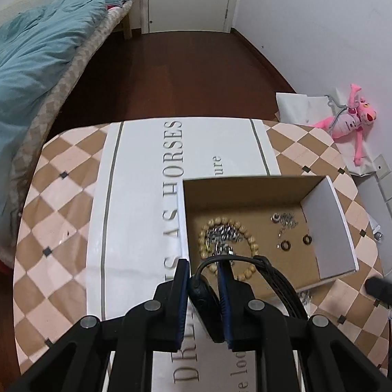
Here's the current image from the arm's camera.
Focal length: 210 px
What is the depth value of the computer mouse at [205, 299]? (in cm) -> 9.7
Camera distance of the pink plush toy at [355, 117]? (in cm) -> 61.1
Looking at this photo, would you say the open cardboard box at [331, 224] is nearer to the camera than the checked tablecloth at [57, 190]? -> yes
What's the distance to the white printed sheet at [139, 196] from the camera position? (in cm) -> 26.8
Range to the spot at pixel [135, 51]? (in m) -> 1.413
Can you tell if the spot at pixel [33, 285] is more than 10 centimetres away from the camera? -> yes
